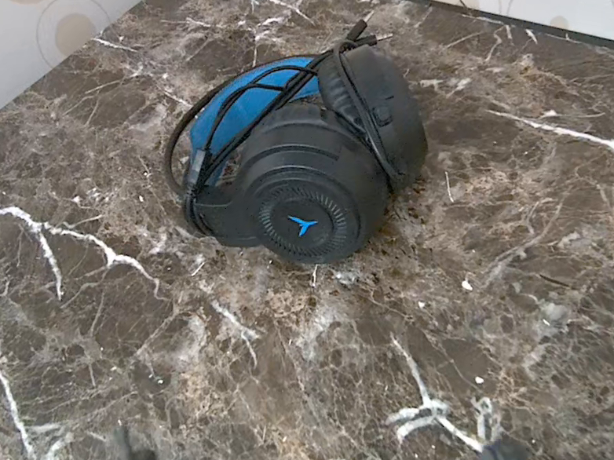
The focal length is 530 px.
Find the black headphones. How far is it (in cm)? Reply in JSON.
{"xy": [312, 124], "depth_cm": 32.2}
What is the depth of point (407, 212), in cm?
38.3
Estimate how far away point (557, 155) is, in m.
0.383
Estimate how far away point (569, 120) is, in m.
0.400
